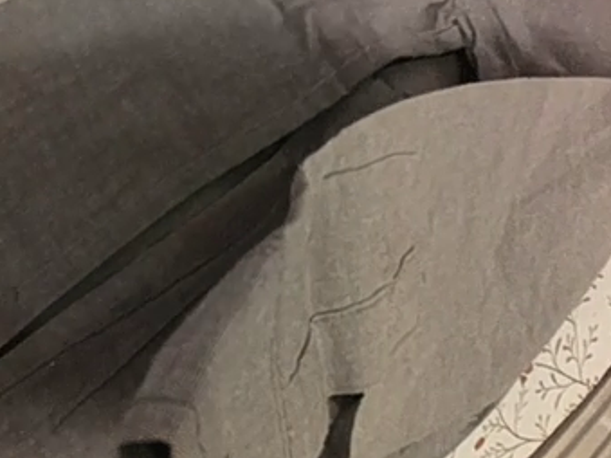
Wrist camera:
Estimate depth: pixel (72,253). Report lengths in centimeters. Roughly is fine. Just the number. 19
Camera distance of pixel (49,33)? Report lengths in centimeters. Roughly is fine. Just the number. 18
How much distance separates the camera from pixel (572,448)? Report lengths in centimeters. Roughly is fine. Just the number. 36
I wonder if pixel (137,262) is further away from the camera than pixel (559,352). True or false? false
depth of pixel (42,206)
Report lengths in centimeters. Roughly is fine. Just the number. 18
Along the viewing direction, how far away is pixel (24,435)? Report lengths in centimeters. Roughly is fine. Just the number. 18
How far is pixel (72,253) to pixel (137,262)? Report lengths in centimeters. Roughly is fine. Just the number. 2
